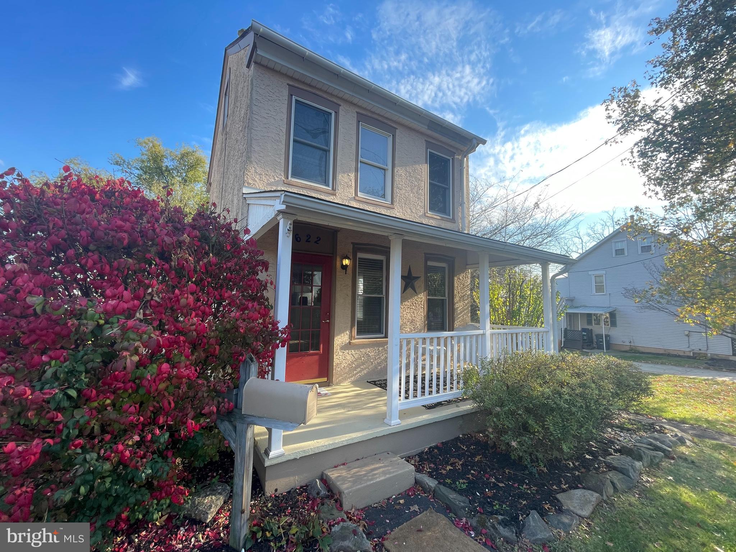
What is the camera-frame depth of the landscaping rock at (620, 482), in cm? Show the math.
Opposite edges: (613, 470), (625, 491)
True span across the view ≈ 27.1 cm
Span in pixels = √((625 − 613)² + (491 − 470)²) = 24 px
Focal length ≈ 300 px
Depth = focal length × true span ÷ span in pixels = 300 × 27.1 ÷ 24 = 338.8 cm
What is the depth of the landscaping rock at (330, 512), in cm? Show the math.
Opposite edges: (318, 516), (346, 516)
True span across the view ≈ 24.6 cm
Span in pixels = 346 − 318 = 28 px
Depth = focal length × true span ÷ span in pixels = 300 × 24.6 ÷ 28 = 263.6 cm
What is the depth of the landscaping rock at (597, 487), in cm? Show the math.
Opposite edges: (581, 474), (613, 492)
True span across the view ≈ 40.3 cm
Span in pixels = √((613 − 581)² + (492 − 474)²) = 37 px
Depth = focal length × true span ÷ span in pixels = 300 × 40.3 ÷ 37 = 326.8 cm
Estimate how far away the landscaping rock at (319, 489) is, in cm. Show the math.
Opposite edges: (307, 489), (328, 489)
True span across the view ≈ 20.9 cm
Span in pixels = 328 − 307 = 21 px
Depth = focal length × true span ÷ span in pixels = 300 × 20.9 ÷ 21 = 298.6 cm
